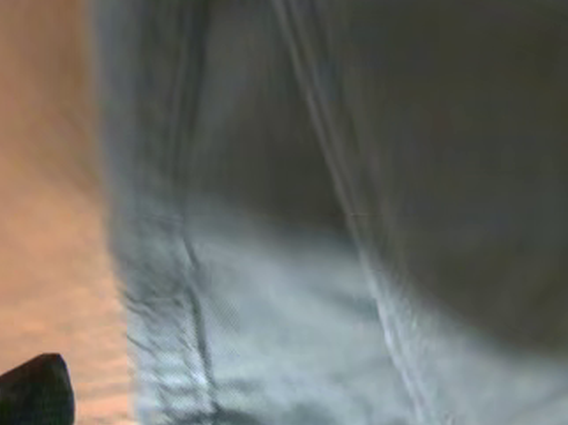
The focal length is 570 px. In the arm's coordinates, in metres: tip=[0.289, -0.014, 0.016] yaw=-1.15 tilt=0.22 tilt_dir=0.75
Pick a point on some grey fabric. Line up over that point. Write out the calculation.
Grey fabric: at (512, 104)
Spot straight below the gripper: (357, 321)
Error right in the image: about 0.030 m
Error up in the image: about 0.047 m
Image right, in the arm's axes = (cos(yaw), sin(yaw)) = (cos(-1.15), sin(-1.15)) = (0.408, -0.913)
Image up, in the arm's axes = (-sin(yaw), cos(yaw)) = (0.913, 0.408)
Move = error right * image right + error up * image up = 0.030 * (0.408, -0.913) + 0.047 * (0.913, 0.408) = (0.055, -0.008) m
New position = tip + move = (0.289, -0.014) + (0.055, -0.008) = (0.344, -0.022) m
Length of the move = sqrt(0.055^2 + (-0.008)^2) = 0.056 m
Lined up before moving (within 0.02 m)? 0.056 >= 0.02, so no
